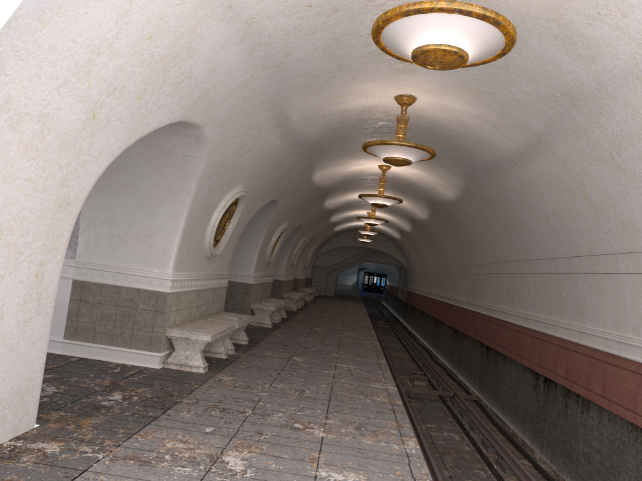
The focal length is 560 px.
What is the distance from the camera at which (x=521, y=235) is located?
9.90 meters

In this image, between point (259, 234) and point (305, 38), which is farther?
point (259, 234)

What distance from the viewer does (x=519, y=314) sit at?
10616mm

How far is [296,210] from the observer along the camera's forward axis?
1473cm

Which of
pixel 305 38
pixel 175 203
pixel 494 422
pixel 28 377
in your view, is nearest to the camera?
pixel 28 377

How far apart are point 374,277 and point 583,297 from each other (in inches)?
1590

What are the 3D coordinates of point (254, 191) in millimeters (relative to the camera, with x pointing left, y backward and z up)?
(1156, -9715, 849)

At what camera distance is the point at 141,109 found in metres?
4.61

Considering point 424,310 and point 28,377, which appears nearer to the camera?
point 28,377

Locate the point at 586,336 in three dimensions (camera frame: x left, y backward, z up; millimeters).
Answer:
(-3620, -7580, -1303)

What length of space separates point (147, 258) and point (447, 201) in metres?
8.17

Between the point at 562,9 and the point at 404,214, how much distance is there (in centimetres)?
1500

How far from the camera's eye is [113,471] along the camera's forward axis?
12.2 feet

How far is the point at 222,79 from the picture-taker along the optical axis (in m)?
5.34

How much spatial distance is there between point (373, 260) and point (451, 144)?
24.9 meters

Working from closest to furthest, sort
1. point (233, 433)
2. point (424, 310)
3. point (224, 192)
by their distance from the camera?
1. point (233, 433)
2. point (224, 192)
3. point (424, 310)

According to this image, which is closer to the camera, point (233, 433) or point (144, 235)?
point (233, 433)

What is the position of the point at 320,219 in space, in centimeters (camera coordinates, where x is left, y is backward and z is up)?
(3, -1991, 75)

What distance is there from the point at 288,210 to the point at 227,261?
13.0ft

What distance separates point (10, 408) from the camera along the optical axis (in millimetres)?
4003

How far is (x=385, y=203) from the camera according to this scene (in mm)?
12218

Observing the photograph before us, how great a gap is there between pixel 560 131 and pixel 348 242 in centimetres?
2532

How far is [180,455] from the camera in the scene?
419cm
